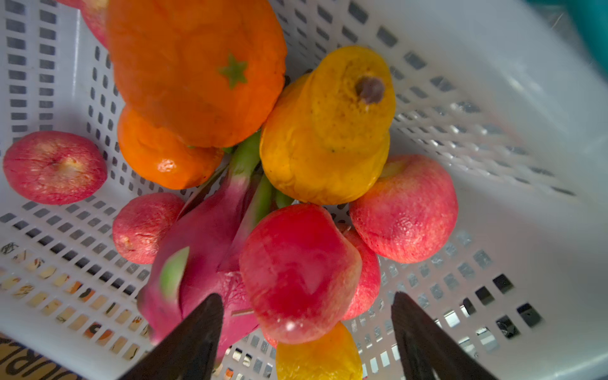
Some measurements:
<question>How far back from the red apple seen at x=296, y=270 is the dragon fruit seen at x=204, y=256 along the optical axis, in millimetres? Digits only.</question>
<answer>35</answer>
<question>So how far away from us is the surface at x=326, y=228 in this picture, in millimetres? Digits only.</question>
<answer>100</answer>
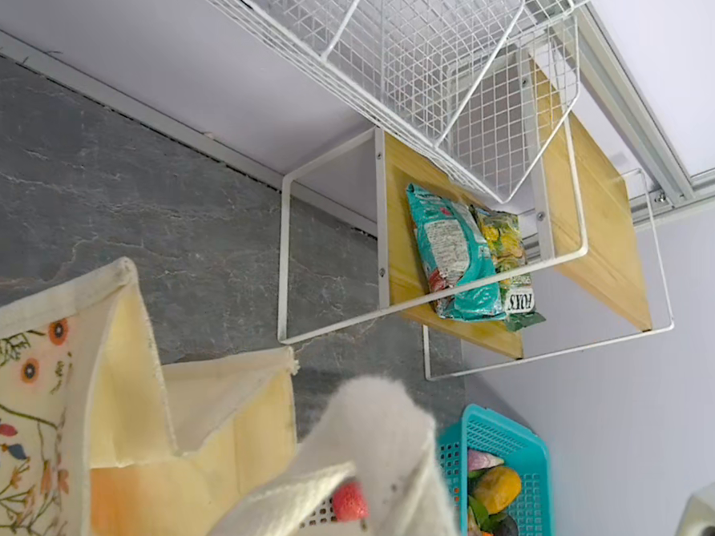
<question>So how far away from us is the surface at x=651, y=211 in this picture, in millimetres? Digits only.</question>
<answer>776</answer>
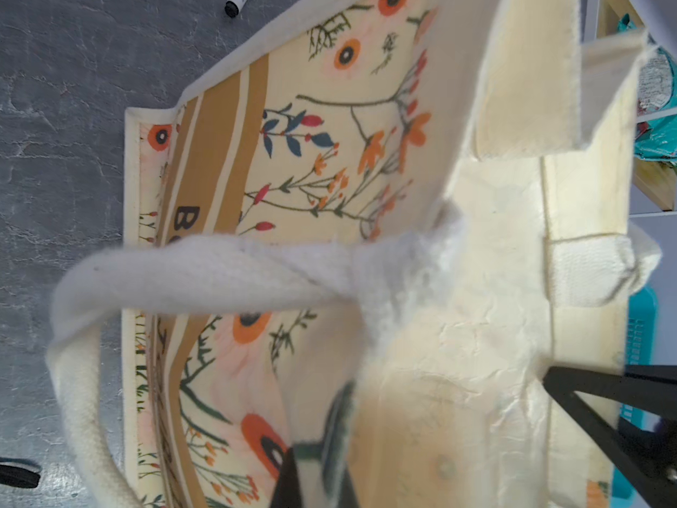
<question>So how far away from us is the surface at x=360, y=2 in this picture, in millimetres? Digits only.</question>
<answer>125</answer>
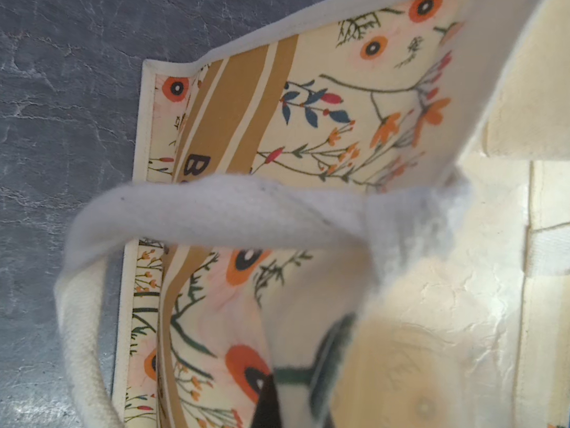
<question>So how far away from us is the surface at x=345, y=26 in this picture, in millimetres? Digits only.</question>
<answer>141</answer>
